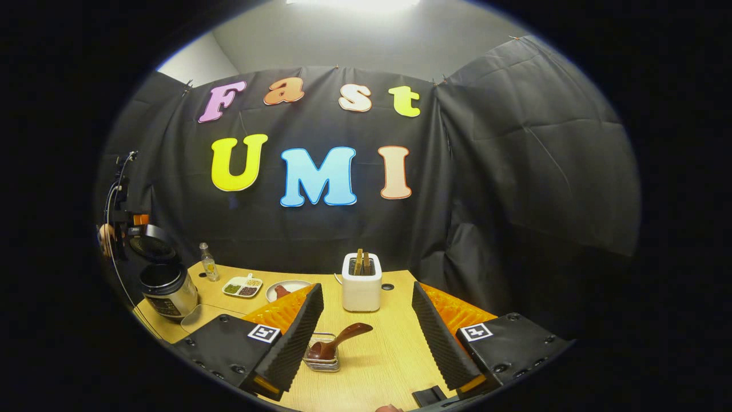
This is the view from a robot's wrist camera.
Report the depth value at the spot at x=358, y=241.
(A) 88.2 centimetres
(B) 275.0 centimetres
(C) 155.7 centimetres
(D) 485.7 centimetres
A
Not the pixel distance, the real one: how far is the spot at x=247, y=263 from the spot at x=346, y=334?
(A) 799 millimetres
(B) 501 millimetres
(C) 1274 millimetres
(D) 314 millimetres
A
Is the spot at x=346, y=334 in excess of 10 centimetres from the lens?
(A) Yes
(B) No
A
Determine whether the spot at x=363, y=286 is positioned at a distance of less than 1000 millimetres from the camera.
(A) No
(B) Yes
B
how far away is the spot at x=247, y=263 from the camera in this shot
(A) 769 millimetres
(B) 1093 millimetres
A
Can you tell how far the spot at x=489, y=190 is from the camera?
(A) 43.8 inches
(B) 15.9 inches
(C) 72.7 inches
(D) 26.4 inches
D
